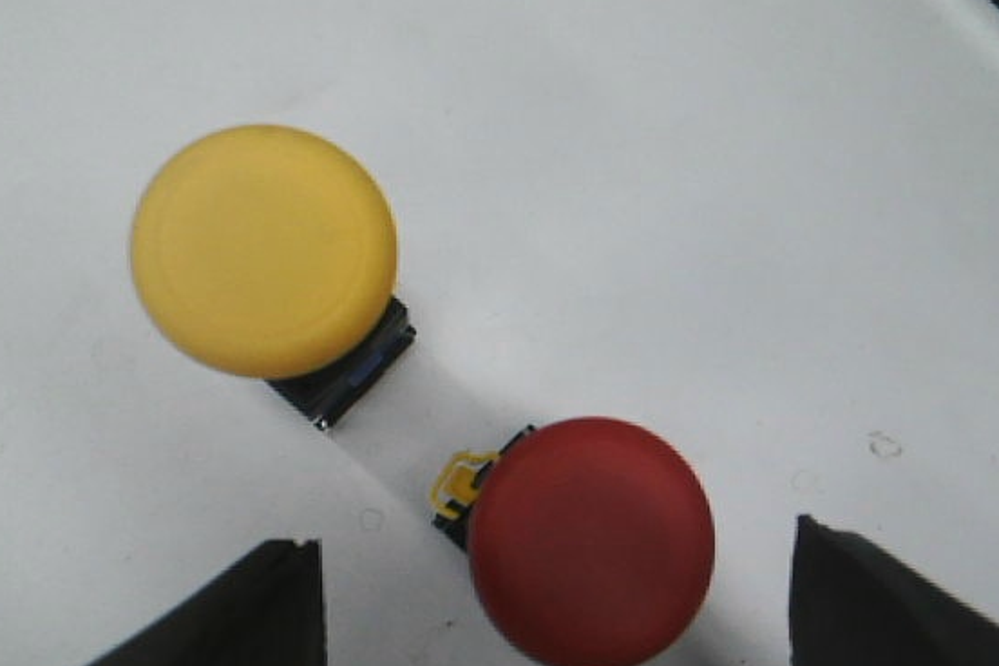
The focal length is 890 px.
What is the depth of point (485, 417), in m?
0.211
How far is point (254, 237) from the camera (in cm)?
13.3
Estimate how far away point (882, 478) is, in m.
0.226
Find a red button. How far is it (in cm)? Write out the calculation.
Pixel: (592, 529)
Endpoints: (503, 457), (680, 634)
Size in the image = √((680 − 503)² + (634 − 457)²) = 250 px
Actual size ≈ 3.8 cm
Distance from the camera = focal length × actual size ÷ size in the image = 890 × 3.8 ÷ 250 = 13.5 cm
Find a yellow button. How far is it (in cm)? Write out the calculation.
Pixel: (261, 234)
Endpoints: (131, 251), (395, 251)
Size in the image = 395 − 131 = 264 px
Actual size ≈ 3.8 cm
Distance from the camera = focal length × actual size ÷ size in the image = 890 × 3.8 ÷ 264 = 12.8 cm
